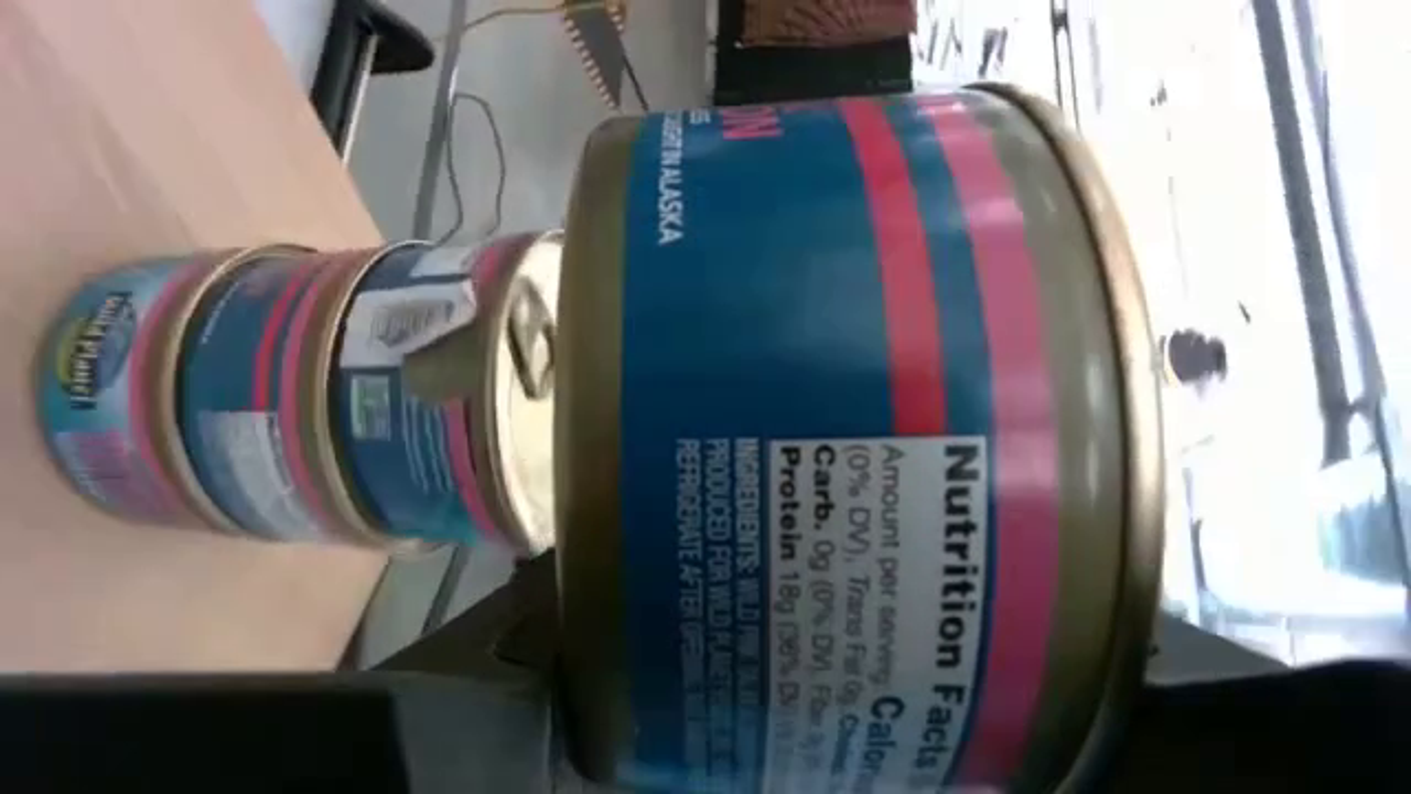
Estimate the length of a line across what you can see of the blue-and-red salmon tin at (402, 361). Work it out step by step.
Real size ≈ 6.5 cm
Endpoints: (394, 249), (417, 537)
Size in the image = √((417 − 394)² + (537 − 249)²) = 289 px
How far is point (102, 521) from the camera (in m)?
0.186
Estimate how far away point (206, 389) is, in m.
0.159
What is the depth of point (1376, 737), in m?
0.041
